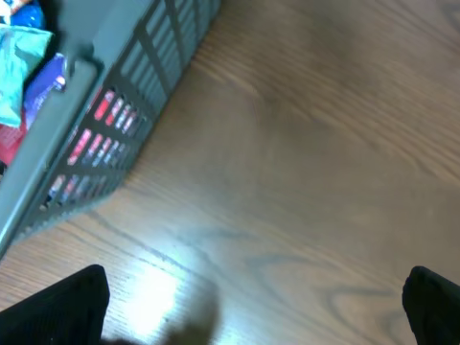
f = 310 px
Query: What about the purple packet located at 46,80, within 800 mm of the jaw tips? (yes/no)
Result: Yes.
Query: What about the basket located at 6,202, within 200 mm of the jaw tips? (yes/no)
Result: Yes.
